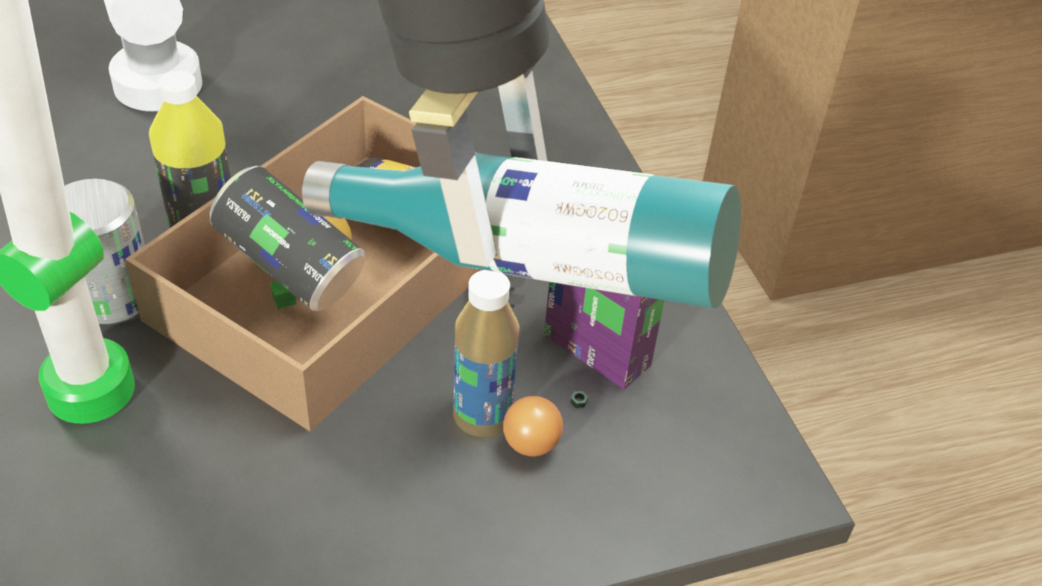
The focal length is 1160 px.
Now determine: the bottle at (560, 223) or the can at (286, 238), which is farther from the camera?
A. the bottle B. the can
B
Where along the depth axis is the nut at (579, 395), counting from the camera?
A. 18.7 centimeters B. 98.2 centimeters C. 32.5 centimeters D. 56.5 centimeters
B
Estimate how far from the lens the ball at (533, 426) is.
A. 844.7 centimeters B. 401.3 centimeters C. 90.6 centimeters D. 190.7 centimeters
C
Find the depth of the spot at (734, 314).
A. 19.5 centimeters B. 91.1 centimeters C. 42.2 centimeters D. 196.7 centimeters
D
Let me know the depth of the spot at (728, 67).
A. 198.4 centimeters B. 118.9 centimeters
A
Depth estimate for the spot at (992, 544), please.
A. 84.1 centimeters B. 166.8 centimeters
B
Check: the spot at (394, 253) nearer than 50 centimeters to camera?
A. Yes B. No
B
